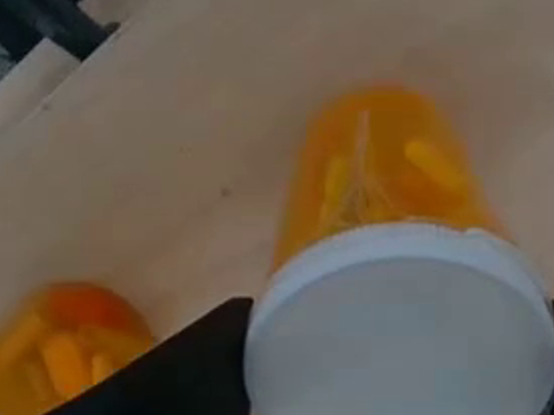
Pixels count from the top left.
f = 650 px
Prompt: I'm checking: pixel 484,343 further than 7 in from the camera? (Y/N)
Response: N

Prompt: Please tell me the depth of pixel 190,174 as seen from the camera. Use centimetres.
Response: 15.7 cm

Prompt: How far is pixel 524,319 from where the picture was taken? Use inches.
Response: 3.3 in

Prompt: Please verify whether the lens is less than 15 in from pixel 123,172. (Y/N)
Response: Y

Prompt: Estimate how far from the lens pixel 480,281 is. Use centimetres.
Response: 8.3 cm

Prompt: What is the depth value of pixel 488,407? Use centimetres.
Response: 9.3 cm

